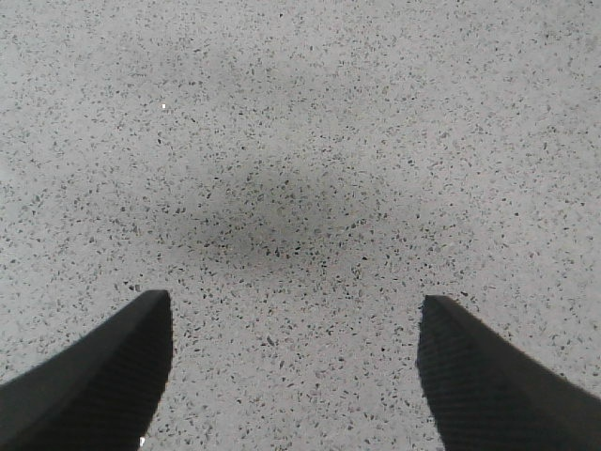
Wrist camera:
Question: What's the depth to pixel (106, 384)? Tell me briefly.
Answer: It's 3.2 in away.

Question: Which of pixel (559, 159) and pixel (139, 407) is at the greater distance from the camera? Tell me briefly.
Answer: Pixel (559, 159) is further.

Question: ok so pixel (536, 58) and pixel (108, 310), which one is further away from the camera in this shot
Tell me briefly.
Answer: I'd go with pixel (536, 58).

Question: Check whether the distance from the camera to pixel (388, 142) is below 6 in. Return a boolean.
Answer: False

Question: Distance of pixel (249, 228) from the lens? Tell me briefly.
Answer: It's roughly 10.9 in from the lens.

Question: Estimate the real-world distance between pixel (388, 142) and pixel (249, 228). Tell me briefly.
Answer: Roughly 4.1 in in a straight line.

